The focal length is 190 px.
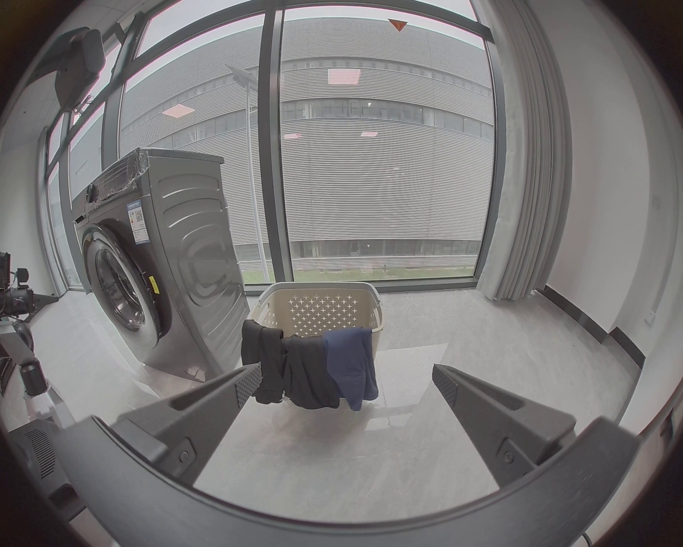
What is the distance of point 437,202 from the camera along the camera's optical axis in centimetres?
109.1

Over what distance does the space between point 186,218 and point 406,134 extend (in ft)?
3.846

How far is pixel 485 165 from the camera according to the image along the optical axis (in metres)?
0.979

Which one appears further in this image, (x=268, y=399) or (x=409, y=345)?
(x=409, y=345)

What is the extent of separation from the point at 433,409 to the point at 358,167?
121.3cm

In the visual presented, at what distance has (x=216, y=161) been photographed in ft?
1.843

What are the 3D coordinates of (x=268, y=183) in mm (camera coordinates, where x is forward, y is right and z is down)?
(857, -378, -460)

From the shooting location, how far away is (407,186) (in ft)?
3.429

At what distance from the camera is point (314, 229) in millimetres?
1137

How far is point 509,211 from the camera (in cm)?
85.0

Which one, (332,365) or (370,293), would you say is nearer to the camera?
(332,365)

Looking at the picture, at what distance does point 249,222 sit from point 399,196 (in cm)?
94.5

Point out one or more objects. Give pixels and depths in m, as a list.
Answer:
- basket (321, 307): 0.693 m

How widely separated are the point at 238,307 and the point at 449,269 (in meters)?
1.413

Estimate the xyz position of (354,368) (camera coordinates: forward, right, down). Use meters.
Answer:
(0.415, 0.030, 0.227)

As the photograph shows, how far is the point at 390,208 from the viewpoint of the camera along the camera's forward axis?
110.3 centimetres

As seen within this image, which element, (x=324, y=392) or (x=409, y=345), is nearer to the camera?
(x=324, y=392)

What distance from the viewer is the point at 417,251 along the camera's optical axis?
48.67 inches
